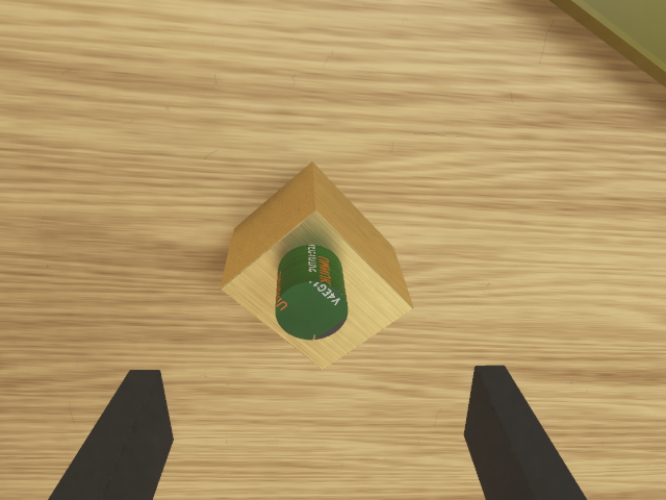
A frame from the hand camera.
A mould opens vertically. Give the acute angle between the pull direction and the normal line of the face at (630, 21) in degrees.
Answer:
0
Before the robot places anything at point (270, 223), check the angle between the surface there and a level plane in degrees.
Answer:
90
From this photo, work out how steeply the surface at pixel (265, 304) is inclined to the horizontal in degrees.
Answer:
0
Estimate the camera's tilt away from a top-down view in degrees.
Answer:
31
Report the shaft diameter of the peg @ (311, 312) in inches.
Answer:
1.0
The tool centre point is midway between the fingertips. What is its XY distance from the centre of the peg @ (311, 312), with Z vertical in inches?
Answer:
1.0
